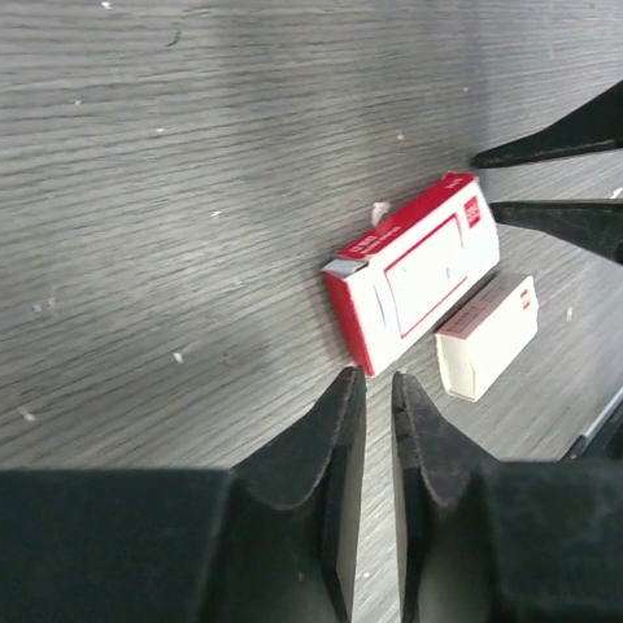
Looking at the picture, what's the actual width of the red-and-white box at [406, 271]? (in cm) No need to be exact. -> 4 cm.
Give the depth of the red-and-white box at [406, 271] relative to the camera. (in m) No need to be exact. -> 0.18 m.
